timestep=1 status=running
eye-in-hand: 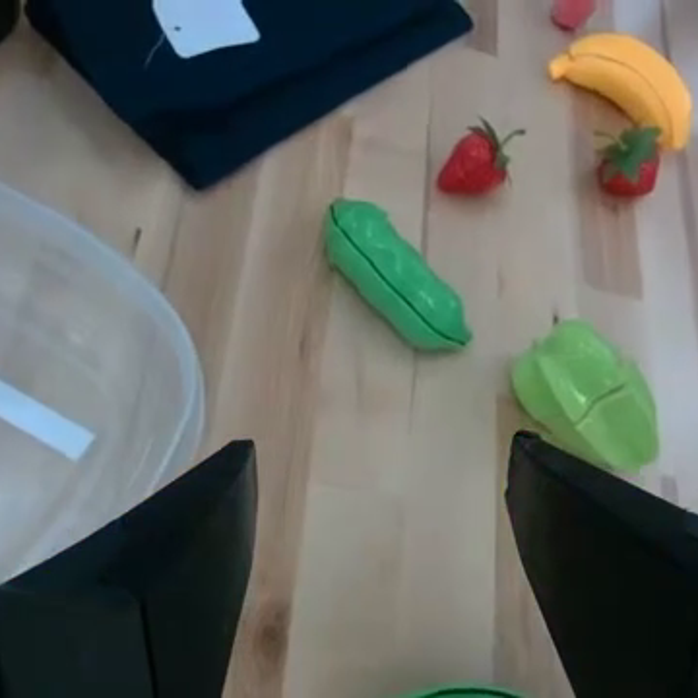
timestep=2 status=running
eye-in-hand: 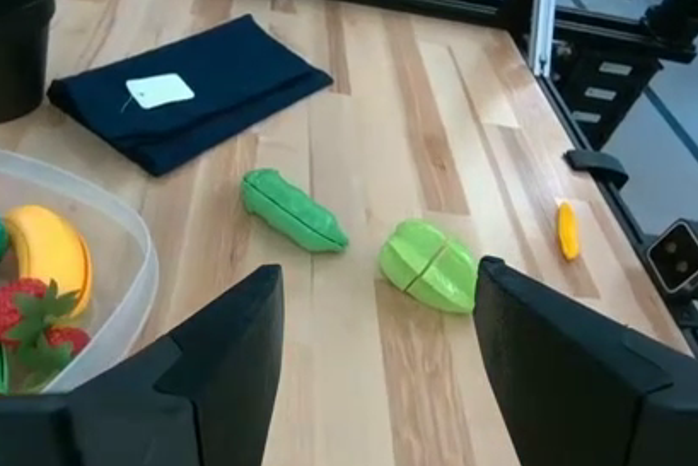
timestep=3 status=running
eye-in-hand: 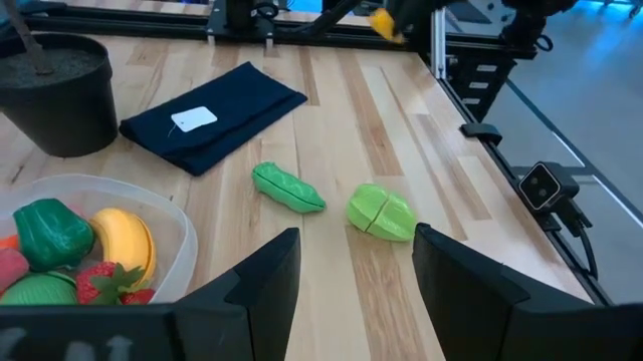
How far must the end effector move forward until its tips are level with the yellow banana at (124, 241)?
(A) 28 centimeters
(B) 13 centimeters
B
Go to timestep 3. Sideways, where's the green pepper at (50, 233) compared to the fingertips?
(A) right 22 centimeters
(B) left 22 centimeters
B
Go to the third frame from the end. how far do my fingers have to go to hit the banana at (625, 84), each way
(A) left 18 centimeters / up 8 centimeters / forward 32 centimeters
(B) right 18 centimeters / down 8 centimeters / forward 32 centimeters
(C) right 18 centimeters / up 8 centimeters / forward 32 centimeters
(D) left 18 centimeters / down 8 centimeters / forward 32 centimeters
C
